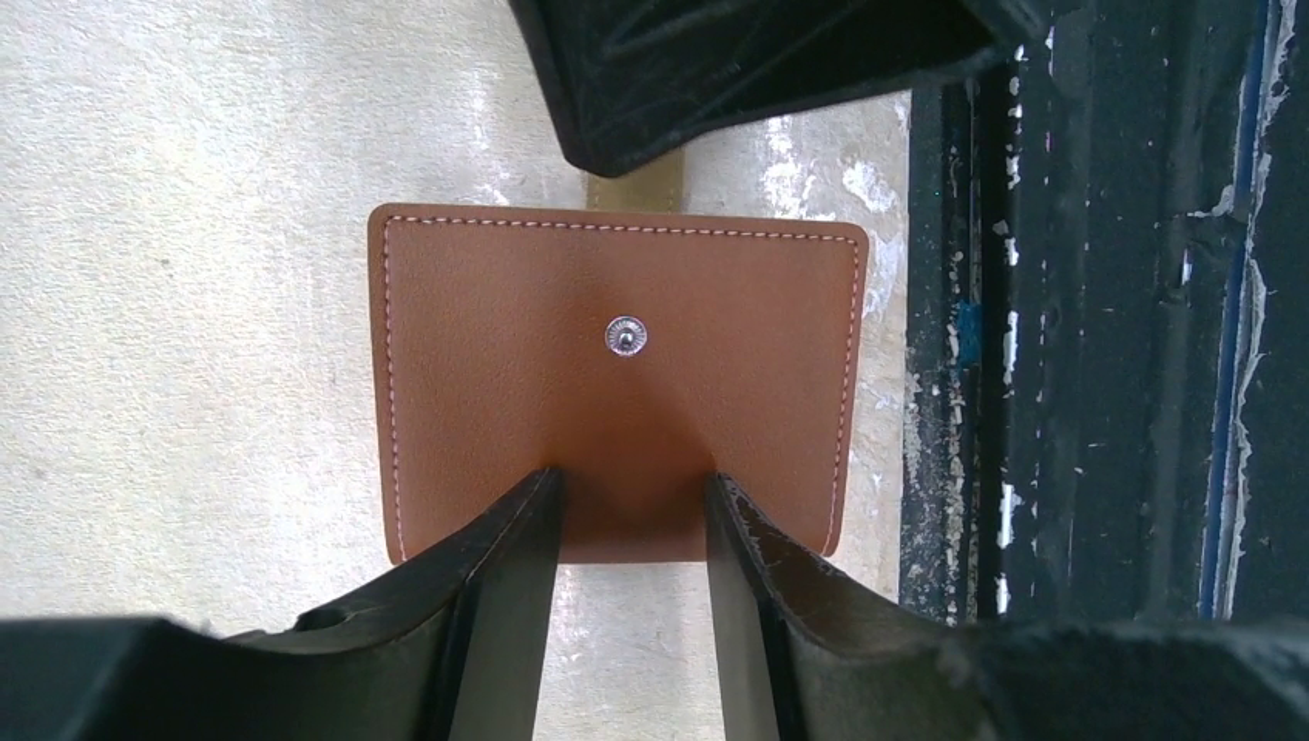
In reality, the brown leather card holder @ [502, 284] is 0.104 meters wide.
